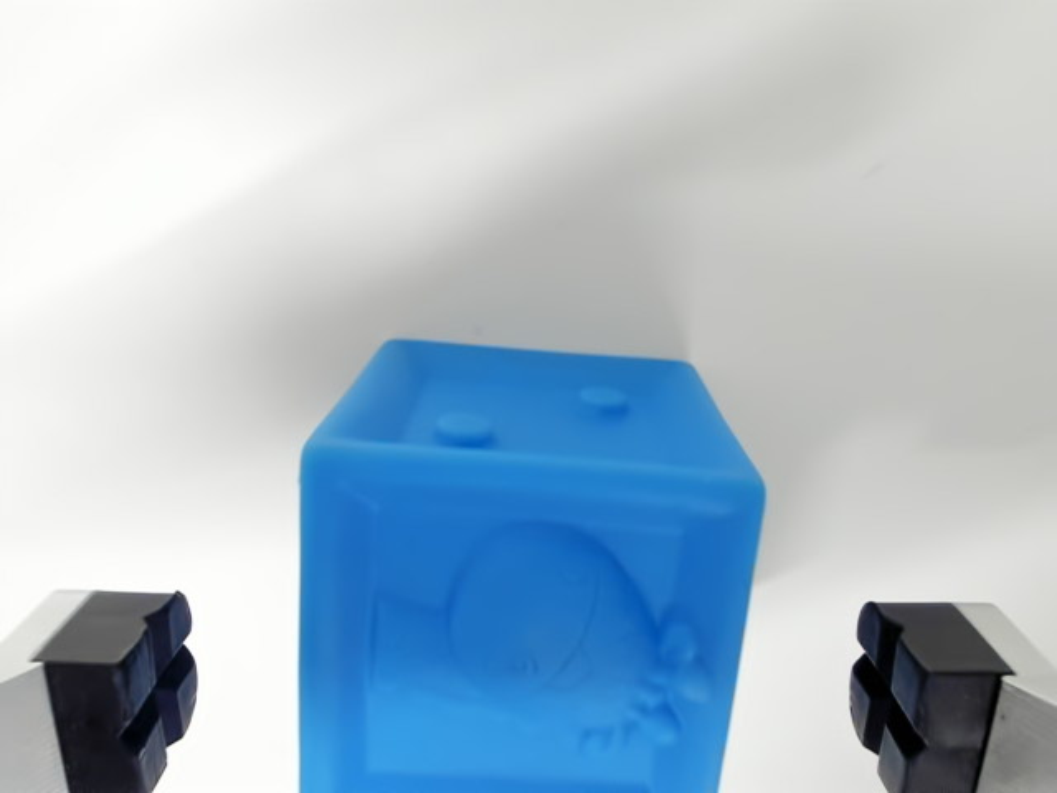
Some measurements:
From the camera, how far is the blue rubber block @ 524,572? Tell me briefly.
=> Maybe 0.100 metres.
